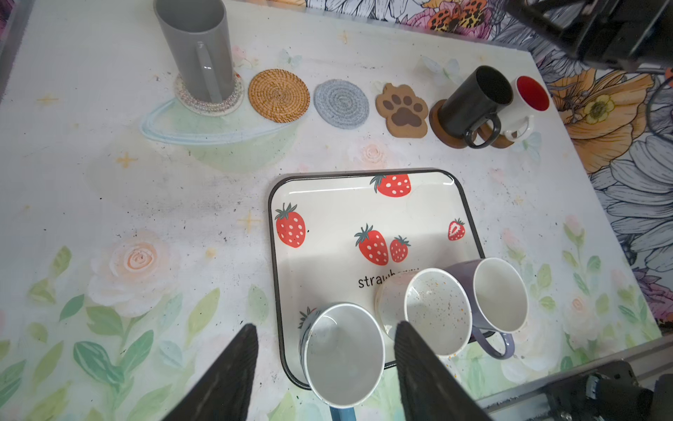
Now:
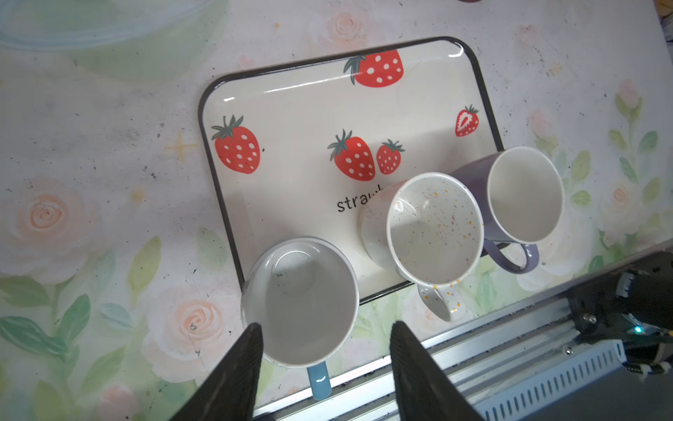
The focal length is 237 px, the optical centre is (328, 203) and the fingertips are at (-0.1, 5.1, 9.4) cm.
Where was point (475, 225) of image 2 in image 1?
[465, 311]
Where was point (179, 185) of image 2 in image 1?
[243, 249]
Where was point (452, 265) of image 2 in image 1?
[449, 342]
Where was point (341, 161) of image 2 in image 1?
[364, 247]
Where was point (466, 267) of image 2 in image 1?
[460, 344]
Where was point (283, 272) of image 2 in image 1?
[314, 332]
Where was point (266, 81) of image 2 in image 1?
[317, 183]
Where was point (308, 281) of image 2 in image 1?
[333, 344]
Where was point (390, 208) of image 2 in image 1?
[406, 291]
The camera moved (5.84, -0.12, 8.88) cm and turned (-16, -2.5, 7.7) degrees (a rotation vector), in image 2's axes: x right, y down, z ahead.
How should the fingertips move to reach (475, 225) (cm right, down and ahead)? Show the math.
Same point in image 1: (465, 311)
Lens distortion: small
With the camera's turn undone = (465, 311) rotated by (16, 2.5, -7.7) degrees = (477, 222)
Shift in y = 222 − 225 = -3 px, too small to triangulate
Depth ≈ 20.7 cm
Right of the camera = (x − centre x) × depth ÷ focal length = (475 − 328) × 20.7 ÷ 237 = 12.8 cm
Down from the camera = (y − centre y) × depth ÷ focal length = (225 − 203) × 20.7 ÷ 237 = 1.9 cm
From the fingertips = (right, down, depth) − fingertips = (12.8, 1.9, 20.7) − (-0.1, 5.1, 9.4) = (12.9, -3.2, 11.3) cm
Would the fingertips close on that exact spot? no
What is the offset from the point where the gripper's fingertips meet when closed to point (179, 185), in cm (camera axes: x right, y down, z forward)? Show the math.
Same point in image 1: (243, 249)
Lens distortion: small
With the camera's turn undone = (243, 249) rotated by (16, 2.5, -7.7) degrees = (258, 192)
Shift in x = 258 − 179 = 79 px
Pixels from centre = 258 − 328 = -70 px
Depth = (focal length × move right − pixels from centre × move ahead) ÷ shift = (237 × 5.84 − (-70) × 8.88) ÷ 79 = (1384.08 − (-621.6)) ÷ 79 = 2005.68 ÷ 79 = 25.4 cm
Right of the camera ≈ -15.9 cm
Down from the camera ≈ -1.7 cm
From the fingertips = (right, down, depth) − fingertips = (-15.9, -1.7, 25.4) − (-0.1, 5.1, 9.4) = (-15.8, -6.8, 16.0) cm
Would the fingertips close on that exact spot? no
